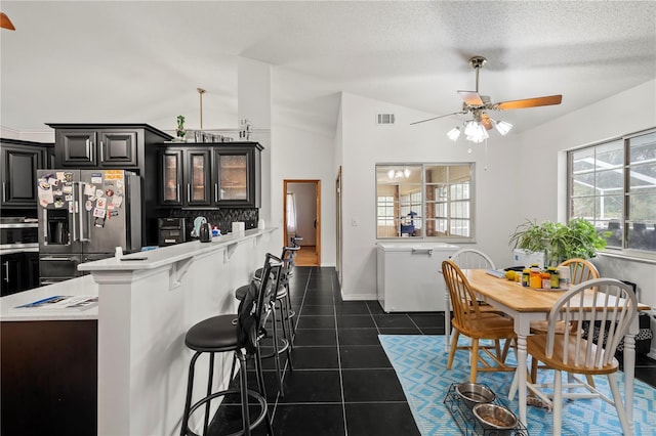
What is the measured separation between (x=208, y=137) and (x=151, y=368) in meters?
3.42

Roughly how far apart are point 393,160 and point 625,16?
2.77 m

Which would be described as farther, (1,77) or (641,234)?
(1,77)

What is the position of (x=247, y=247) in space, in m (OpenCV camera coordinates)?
(-0.79, 0.29, 3.05)

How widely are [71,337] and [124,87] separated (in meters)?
4.73

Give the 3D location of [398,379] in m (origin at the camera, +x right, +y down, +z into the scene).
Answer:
(0.56, 1.29, 2.47)

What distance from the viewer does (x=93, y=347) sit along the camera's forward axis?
1.33 metres

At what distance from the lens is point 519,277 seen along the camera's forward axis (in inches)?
102

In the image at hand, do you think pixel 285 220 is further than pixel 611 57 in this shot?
Yes

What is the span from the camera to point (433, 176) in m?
4.89

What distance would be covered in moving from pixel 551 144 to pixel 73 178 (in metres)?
5.81

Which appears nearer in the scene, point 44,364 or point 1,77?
point 44,364

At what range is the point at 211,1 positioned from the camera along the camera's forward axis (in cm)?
279

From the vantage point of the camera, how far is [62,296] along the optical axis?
160cm

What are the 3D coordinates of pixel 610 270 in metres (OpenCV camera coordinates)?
(3.00, 0.56, 3.30)

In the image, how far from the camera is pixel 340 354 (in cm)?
290

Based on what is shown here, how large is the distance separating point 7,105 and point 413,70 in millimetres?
6183

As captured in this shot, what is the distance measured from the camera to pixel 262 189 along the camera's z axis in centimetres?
419

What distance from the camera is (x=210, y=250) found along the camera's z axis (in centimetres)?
186

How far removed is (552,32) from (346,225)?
3.11 metres

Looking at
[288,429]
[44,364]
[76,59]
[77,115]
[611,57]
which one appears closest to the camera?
[44,364]

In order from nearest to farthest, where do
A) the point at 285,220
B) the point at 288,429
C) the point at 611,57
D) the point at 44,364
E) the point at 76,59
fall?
the point at 44,364 → the point at 288,429 → the point at 611,57 → the point at 76,59 → the point at 285,220

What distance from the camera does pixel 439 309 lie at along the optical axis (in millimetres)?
4113
